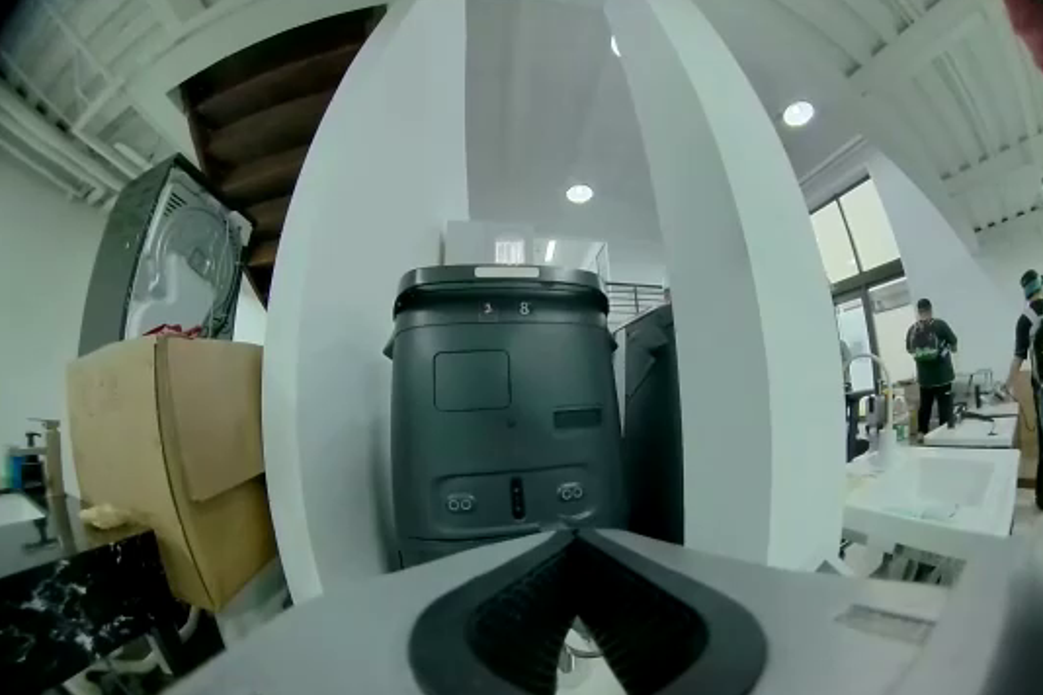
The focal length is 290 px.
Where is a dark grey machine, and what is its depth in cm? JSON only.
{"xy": [506, 430], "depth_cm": 58.8}
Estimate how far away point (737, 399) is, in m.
0.428
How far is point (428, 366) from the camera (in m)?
0.575
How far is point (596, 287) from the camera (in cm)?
64.1
